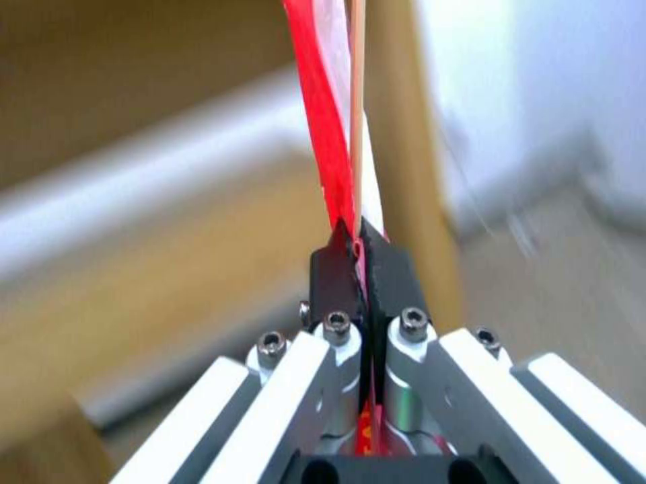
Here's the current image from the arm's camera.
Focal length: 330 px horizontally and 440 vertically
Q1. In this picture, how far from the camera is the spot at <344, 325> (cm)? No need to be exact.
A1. Along the camera's viewing axis, the spot at <344, 325> is 9 centimetres out.

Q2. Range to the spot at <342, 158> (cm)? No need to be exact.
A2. The camera is separated from the spot at <342, 158> by 13 centimetres.

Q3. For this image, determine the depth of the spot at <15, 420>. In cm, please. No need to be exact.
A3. The range from the camera to the spot at <15, 420> is 35 centimetres.

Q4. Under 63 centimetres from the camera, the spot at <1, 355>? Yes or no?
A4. Yes.

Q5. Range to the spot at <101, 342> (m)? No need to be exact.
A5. The spot at <101, 342> sits 0.36 metres from the camera.

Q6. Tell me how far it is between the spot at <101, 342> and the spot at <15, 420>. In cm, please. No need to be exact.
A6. In the real scene, the spot at <101, 342> and the spot at <15, 420> are separated by 11 centimetres, point to point.

